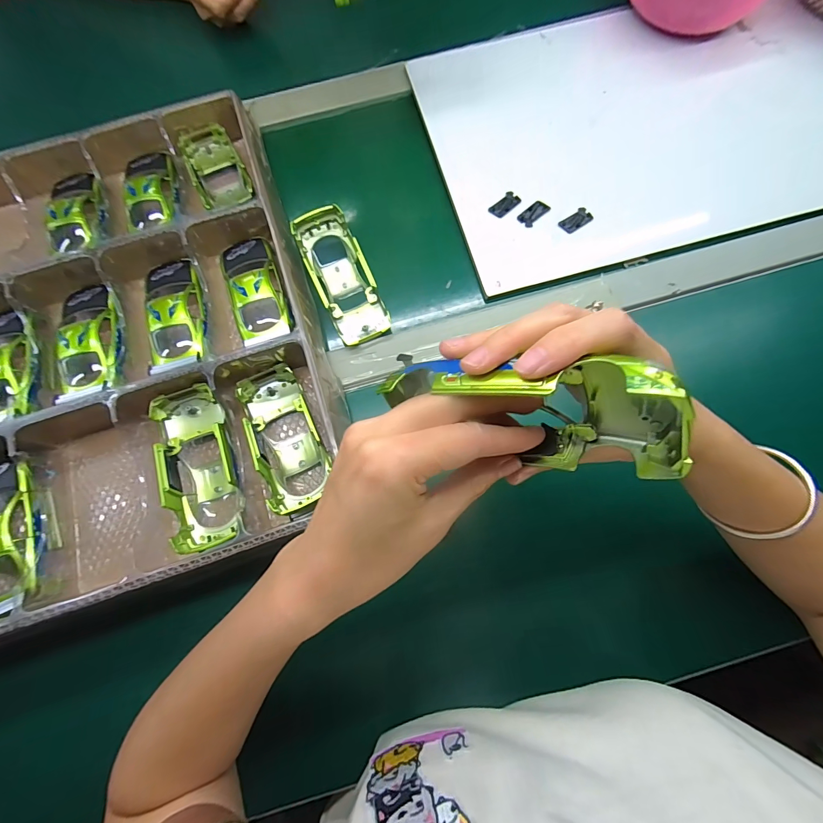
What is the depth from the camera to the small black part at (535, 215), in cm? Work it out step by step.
Edges: (522, 224), (544, 203)
Physical size across the line of sight ~ 3.2 cm
Size in the image = sqrt((544 - 522)**2 + (224 - 203)**2) = 30 px
Focal length ~ 370 px
Distance = focal length * physical size / size in the image = 370 * 3.2 / 30 = 39.5 cm
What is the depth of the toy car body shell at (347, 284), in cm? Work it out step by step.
Edges: (311, 211), (371, 340)
Physical size across the line of sight ~ 14.0 cm
Size in the image = sqrt((371 - 311)**2 + (340 - 211)**2) = 142 px
Distance = focal length * physical size / size in the image = 370 * 14.0 / 142 = 36.5 cm
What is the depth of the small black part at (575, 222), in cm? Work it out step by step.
Edges: (563, 230), (589, 212)
Physical size across the line of sight ~ 3.3 cm
Size in the image = sqrt((589 - 563)**2 + (230 - 212)**2) = 32 px
Distance = focal length * physical size / size in the image = 370 * 3.3 / 32 = 38.2 cm
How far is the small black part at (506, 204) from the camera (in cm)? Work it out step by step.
Edges: (493, 215), (516, 195)
Physical size across the line of sight ~ 3.3 cm
Size in the image = sqrt((516 - 493)**2 + (215 - 195)**2) = 30 px
Distance = focal length * physical size / size in the image = 370 * 3.3 / 30 = 40.7 cm
